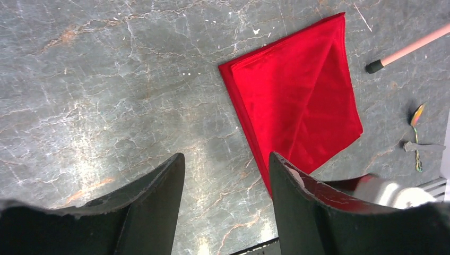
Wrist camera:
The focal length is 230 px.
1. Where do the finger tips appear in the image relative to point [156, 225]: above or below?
The finger tips appear above point [156, 225] in the image.
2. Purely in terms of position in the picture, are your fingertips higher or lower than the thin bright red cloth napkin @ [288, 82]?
The fingertips are lower in the picture.
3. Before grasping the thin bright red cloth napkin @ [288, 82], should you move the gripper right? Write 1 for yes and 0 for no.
1
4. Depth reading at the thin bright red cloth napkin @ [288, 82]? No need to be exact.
Looks like 36 centimetres.
